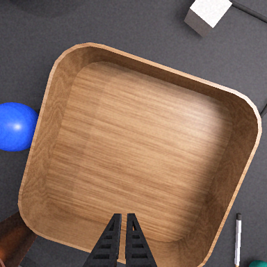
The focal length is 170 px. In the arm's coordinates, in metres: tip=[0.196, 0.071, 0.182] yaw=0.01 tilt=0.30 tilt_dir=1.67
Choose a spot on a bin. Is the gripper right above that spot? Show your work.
Bin: at (136, 154)
Spot straight below the gripper: (133, 161)
Offset right in the image ≈ 0.005 m
Offset up in the image ≈ 0.010 m
Image right, in the arm's axes = (cos(yaw), sin(yaw)) = (cos(0.01), sin(0.01)) = (1.000, 0.010)
Image up, in the arm's axes = (-sin(yaw), cos(yaw)) = (-0.010, 1.000)
Move = offset right × image right + offset up × image up = 0.005 × (1.000, 0.010) + 0.010 × (-0.010, 1.000) = (0.005, 0.010) m
Goal = tip + move = (0.196, 0.071) + (0.005, 0.010) = (0.201, 0.081) m
Length of the move = √(0.005² + 0.010²) = 0.011 m
Lined up (within 0.02 m)? 0.011 < 0.02, so yes
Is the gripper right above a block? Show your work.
Block: at (206, 15)
Spot straight below the gripper: (133, 161)
Offset right in the image ≈ 0.096 m
Offset up in the image ≈ 0.196 m
Image right, in the arm's axes = (cos(yaw), sin(yaw)) = (cos(0.01), sin(0.01)) = (1.000, 0.010)
Image up, in the arm's axes = (-sin(yaw), cos(yaw)) = (-0.010, 1.000)
Move = offset right × image right + offset up × image up = 0.096 × (1.000, 0.010) + 0.196 × (-0.010, 1.000) = (0.094, 0.197) m
Goal = tip + move = (0.196, 0.071) + (0.094, 0.197) = (0.290, 0.268) m
Length of the move = √(0.094² + 0.197²) = 0.218 m
Lined up (within 0.02 m)? 0.218 ≥ 0.02, so no
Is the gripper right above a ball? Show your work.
Ball: at (10, 126)
Spot straight below the gripper: (133, 161)
Offset right in the image ≈ -0.143 m
Offset up in the image ≈ 0.060 m
Image right, in the arm's axes = (cos(yaw), sin(yaw)) = (cos(0.01), sin(0.01)) = (1.000, 0.010)
Image up, in the arm's axes = (-sin(yaw), cos(yaw)) = (-0.010, 1.000)
Move = offset right × image right + offset up × image up = -0.143 × (1.000, 0.010) + 0.060 × (-0.010, 1.000) = (-0.144, 0.059) m
Goal = tip + move = (0.196, 0.071) + (-0.144, 0.059) = (0.052, 0.130) m
Length of the move = √((-0.144)² + 0.059²) = 0.156 m
Lined up (within 0.02 m)? 0.156 ≥ 0.02, so no
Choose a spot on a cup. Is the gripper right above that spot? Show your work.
Cup: at (0, 243)
Spot straight below the gripper: (133, 161)
Offset right in the image ≈ -0.157 m
Offset up in the image ≈ -0.078 m
Image right, in the arm's axes = (cos(yaw), sin(yaw)) = (cos(0.01), sin(0.01)) = (1.000, 0.010)
Image up, in the arm's axes = (-sin(yaw), cos(yaw)) = (-0.010, 1.000)
Move = offset right × image right + offset up × image up = -0.157 × (1.000, 0.010) + (-0.078) × (-0.010, 1.000) = (-0.156, -0.080) m
Goal = tip + move = (0.196, 0.071) + (-0.156, -0.080) = (0.040, -0.009) m
Length of the move = √((-0.156)² + (-0.080)²) = 0.175 m
Lined up (within 0.02 m)? 0.175 ≥ 0.02, so no
